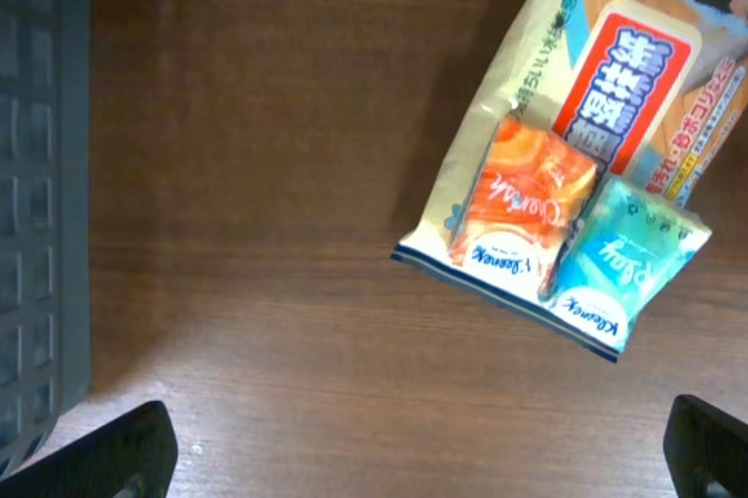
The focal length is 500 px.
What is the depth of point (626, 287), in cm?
23.3
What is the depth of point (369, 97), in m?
0.288
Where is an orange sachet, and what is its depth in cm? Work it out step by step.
Pixel: (534, 185)
Edges: (490, 280), (555, 135)
Size in the image = √((555 - 490)² + (280 - 135)²) = 159 px
True size ≈ 7.7 cm
Distance from the camera = focal length · true size / size in the image = 500 · 7.7 / 159 = 24.2 cm
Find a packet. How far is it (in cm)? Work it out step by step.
Pixel: (640, 48)
Edges: (498, 51), (705, 168)
Size in the image = √((705 - 498)² + (168 - 51)²) = 238 px
True size ≈ 11.9 cm
Distance from the camera = focal length · true size / size in the image = 500 · 11.9 / 238 = 25.0 cm
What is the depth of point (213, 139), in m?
0.298
